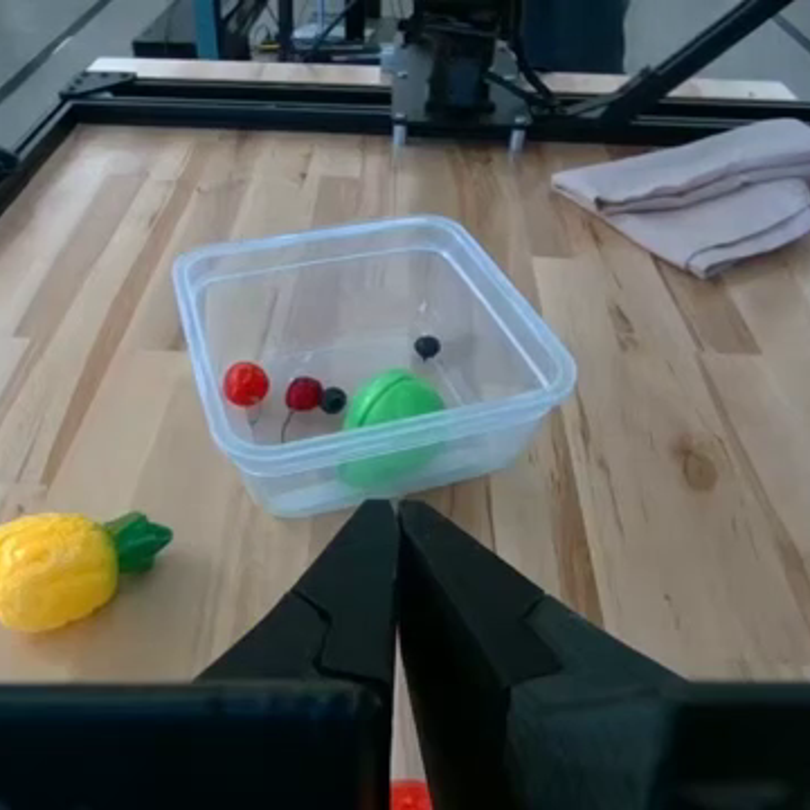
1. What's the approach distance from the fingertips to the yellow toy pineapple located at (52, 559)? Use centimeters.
15.6 cm
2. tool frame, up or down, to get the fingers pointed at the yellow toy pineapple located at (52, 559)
down
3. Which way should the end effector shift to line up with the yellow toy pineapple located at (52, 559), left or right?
left
